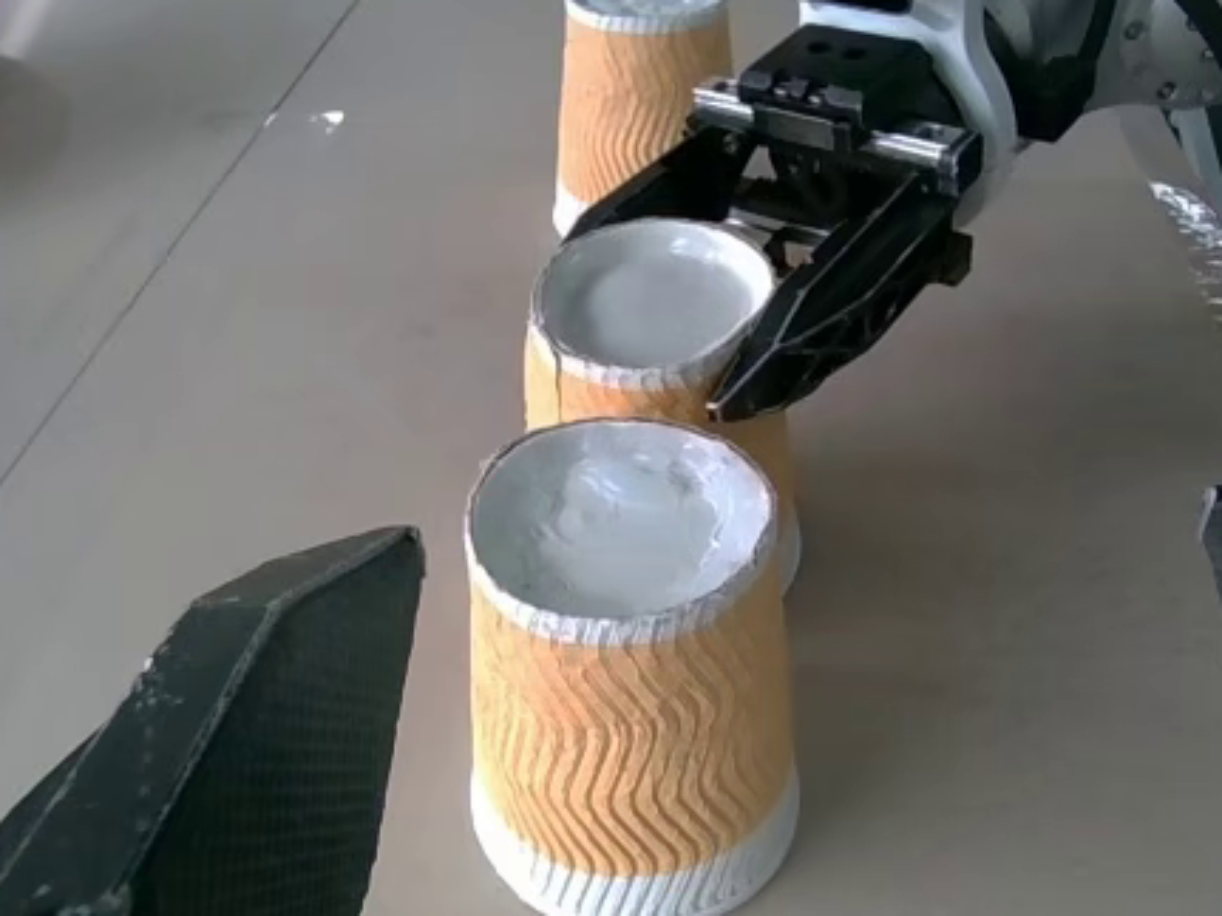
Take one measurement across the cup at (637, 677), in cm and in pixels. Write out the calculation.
Physical size: about 5.7 cm
Edges: (472, 681), (786, 674)
Size in pixels = sqrt((786 - 472)^2 + (681 - 674)^2) = 314 px
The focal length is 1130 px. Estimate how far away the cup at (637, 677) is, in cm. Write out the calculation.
Depth = focal length * physical size / size in pixels = 1130 * 5.7 / 314 = 20.5 cm
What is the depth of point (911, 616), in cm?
27.9
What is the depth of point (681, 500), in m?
0.195
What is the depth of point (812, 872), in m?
0.233
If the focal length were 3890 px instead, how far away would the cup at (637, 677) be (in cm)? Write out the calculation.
Depth = focal length * physical size / size in pixels = 3890 * 5.7 / 314 = 70.6 cm
